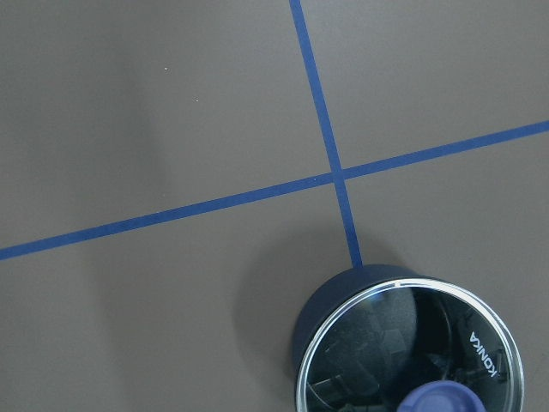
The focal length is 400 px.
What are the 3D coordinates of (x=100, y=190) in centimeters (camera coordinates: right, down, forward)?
(-16.0, -1.5, 36.7)

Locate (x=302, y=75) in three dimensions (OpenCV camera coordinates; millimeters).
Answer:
(26, -124, 373)

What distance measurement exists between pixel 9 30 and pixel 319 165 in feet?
1.009

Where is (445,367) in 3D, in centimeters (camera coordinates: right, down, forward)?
(16.4, 15.4, 38.2)

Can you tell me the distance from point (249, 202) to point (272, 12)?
17.8cm

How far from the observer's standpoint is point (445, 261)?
38.9 centimetres

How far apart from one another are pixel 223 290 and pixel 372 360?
0.515ft

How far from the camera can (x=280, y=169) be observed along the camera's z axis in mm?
376

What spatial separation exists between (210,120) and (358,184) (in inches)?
6.00

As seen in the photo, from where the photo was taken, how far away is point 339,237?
0.382 meters

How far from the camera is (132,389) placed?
0.376 meters

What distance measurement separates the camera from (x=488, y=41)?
0.382 m

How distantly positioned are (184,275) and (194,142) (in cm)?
12.5

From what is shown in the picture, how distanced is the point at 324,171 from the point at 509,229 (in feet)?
0.630

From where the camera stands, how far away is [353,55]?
0.375 m

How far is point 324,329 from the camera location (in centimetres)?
29.5

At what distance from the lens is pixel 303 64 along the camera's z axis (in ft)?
1.224

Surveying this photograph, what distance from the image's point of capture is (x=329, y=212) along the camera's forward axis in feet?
1.248
